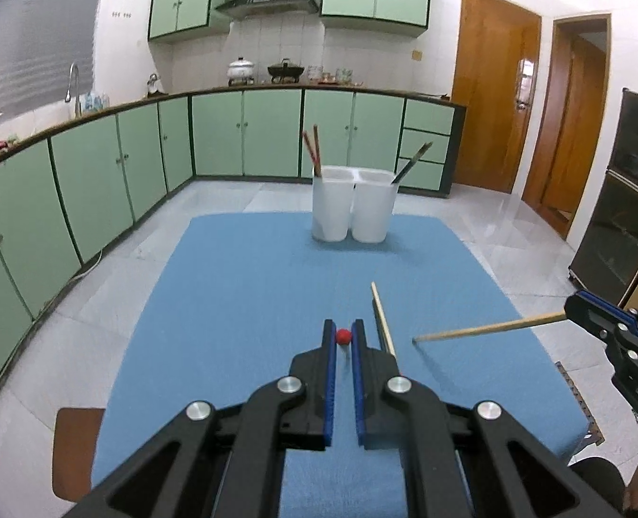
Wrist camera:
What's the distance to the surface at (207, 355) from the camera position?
Approximately 31.9 cm
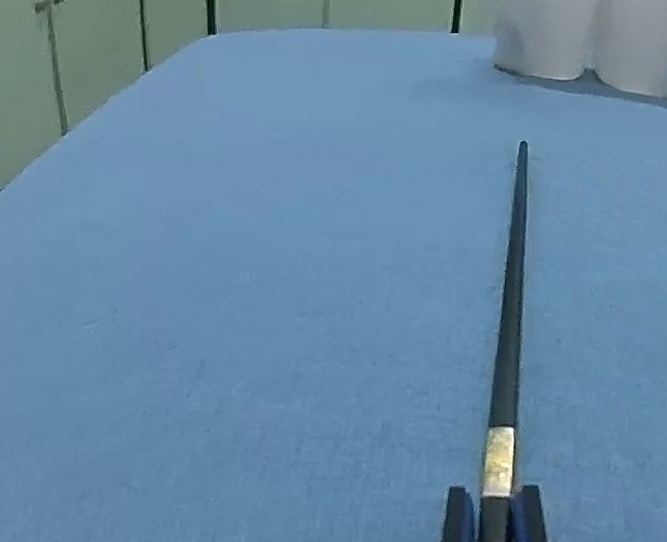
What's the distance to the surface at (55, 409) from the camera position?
Approximately 16.5 cm
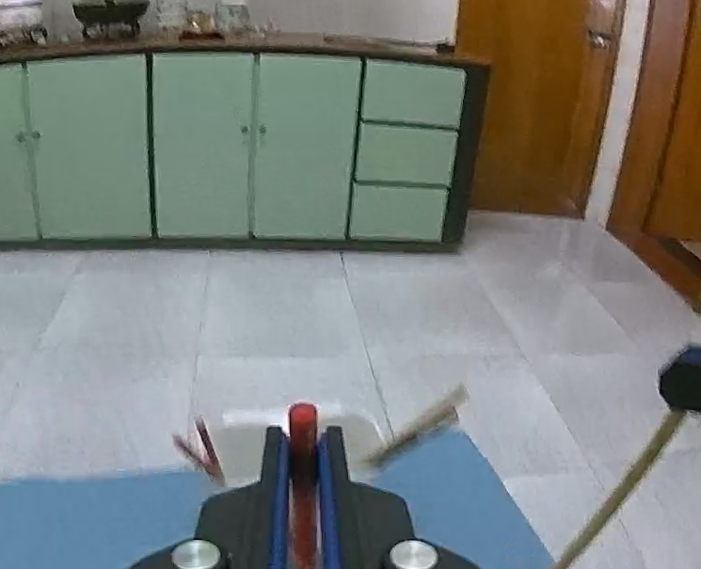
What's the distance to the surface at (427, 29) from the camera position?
Approximately 240.6 cm
